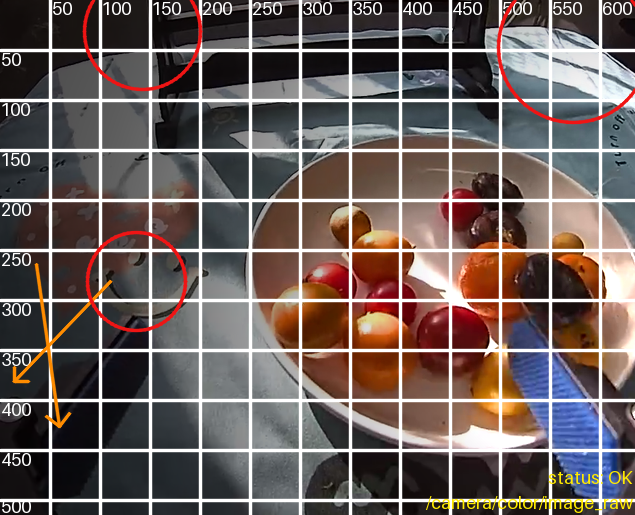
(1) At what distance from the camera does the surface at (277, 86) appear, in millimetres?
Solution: The scene depth at the surface at (277, 86) is 487 millimetres.
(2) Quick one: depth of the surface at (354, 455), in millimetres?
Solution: The surface at (354, 455) appears at a camera distance of 210 millimetres.
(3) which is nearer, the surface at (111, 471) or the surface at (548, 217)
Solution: Between the surface at (111, 471) and the surface at (548, 217), the one closer to the camera is the surface at (111, 471).
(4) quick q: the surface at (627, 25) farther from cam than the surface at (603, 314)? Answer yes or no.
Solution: yes
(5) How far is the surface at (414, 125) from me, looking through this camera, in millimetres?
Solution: Measured from the camera, the surface at (414, 125) is 413 millimetres away.
